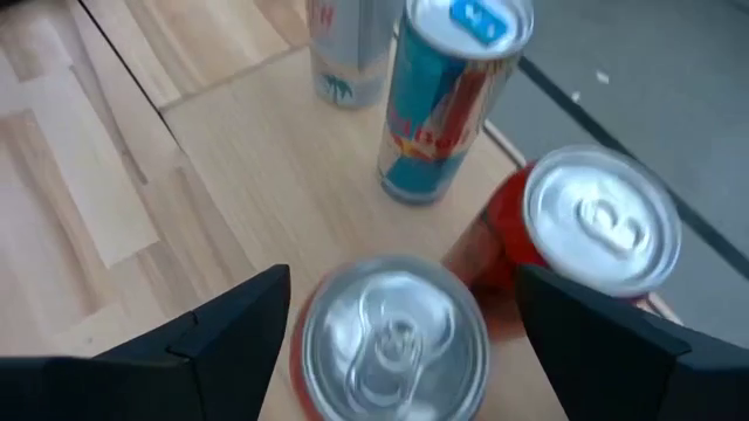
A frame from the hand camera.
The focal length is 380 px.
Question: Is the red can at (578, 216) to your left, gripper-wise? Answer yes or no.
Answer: no

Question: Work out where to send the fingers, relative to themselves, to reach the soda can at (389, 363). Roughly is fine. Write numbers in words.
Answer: one centimetre to the left, two centimetres down, one centimetre back

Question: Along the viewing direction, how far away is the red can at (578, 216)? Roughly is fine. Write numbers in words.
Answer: thirteen centimetres

